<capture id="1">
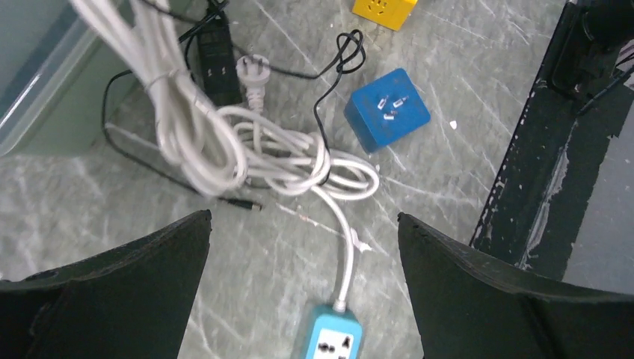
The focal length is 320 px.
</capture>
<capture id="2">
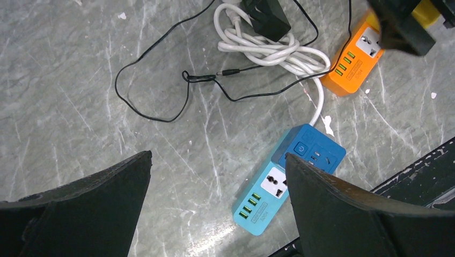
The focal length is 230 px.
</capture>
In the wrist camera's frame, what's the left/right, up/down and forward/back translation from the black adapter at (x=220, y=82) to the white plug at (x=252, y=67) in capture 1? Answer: 30 millimeters to the right, then 14 millimeters up, then 0 millimeters forward
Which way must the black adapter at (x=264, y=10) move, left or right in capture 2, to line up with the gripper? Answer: left
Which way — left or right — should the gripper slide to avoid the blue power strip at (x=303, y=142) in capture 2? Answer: left
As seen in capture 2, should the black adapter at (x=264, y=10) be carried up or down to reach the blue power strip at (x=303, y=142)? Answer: down
